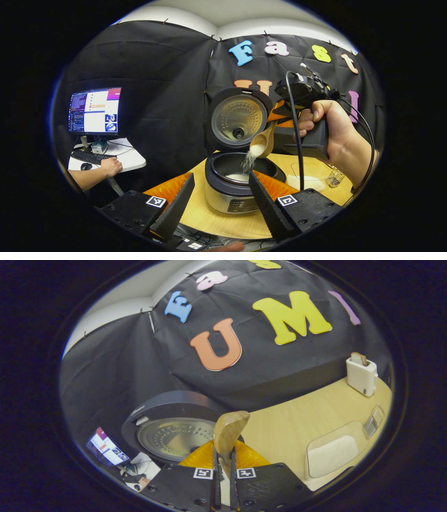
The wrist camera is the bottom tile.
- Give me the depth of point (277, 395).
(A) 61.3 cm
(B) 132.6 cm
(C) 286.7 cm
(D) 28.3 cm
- A
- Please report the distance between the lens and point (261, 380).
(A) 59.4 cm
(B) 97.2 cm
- A
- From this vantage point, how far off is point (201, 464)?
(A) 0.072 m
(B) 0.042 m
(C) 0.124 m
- A
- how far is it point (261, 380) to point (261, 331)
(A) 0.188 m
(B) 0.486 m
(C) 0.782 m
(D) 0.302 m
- D
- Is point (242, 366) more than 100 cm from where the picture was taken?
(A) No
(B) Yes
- A
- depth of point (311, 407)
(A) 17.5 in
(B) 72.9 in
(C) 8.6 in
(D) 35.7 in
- A
